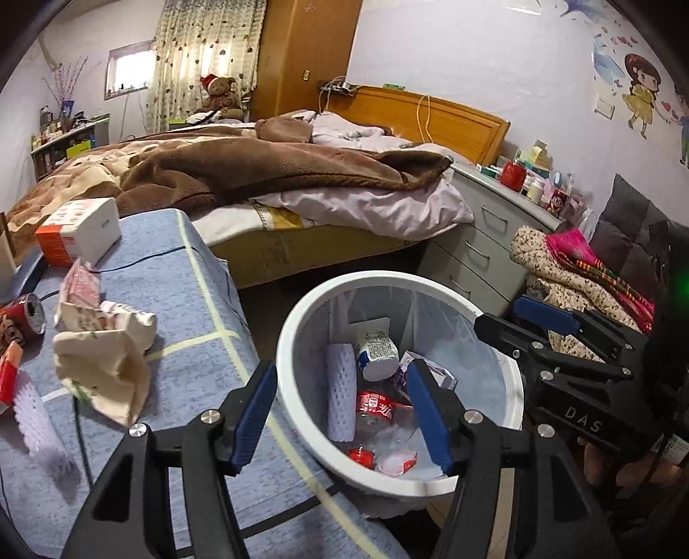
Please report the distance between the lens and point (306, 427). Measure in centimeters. 16.1 centimeters
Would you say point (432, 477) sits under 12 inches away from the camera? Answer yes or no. yes
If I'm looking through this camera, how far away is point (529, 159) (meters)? 0.772 meters
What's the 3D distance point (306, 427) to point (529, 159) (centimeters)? 119.6 centimeters
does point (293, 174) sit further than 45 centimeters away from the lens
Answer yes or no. yes
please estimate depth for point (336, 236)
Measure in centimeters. 69.6 centimeters
